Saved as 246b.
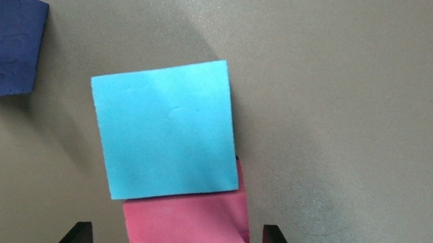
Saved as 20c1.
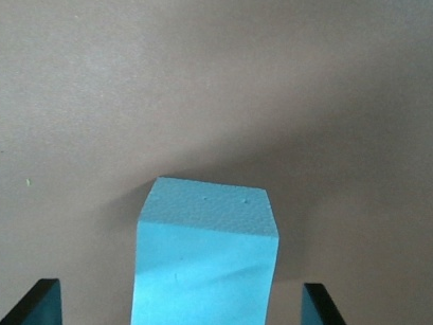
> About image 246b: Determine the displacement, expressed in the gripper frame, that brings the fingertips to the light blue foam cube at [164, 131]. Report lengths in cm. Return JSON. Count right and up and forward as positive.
{"right_cm": 0, "up_cm": 6, "forward_cm": -3}
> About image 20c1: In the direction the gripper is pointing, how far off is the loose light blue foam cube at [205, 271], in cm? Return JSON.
{"answer_cm": 1}
